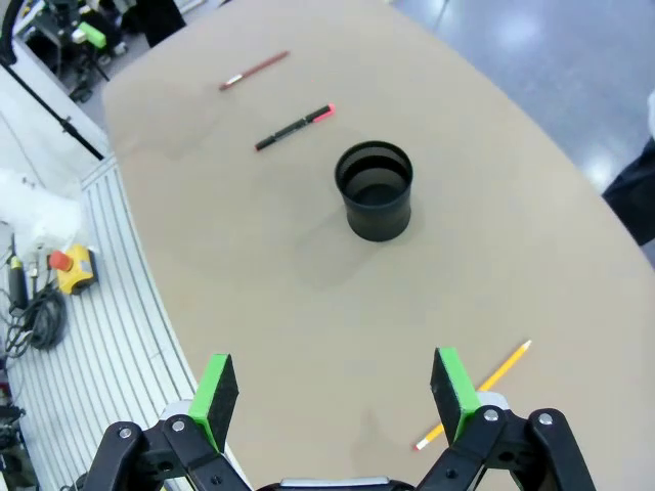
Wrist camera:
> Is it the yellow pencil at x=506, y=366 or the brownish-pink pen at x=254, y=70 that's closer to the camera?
Looks like the yellow pencil.
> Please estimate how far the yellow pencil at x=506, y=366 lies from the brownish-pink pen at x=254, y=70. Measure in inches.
Estimated: 24 in.
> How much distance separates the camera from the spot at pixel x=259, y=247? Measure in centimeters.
49 cm.
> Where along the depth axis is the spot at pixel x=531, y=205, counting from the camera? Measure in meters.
The camera is 0.44 m from the spot at pixel x=531, y=205.
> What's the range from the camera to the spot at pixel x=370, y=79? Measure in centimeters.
It's about 55 cm away.
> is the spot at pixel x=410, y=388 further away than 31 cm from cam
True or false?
True
